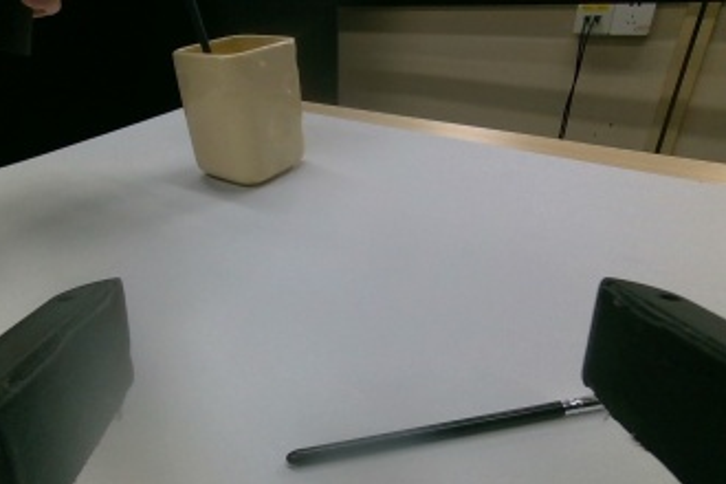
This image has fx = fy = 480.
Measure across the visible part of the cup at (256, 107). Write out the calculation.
Physical span ≈ 9.8 cm
Edge pixels: (188, 121), (300, 99)
Span in pixels = √((300 - 188)² + (121 - 99)²) = 114 px
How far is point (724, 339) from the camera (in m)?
0.07
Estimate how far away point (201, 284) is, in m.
0.30
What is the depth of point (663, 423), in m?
0.07
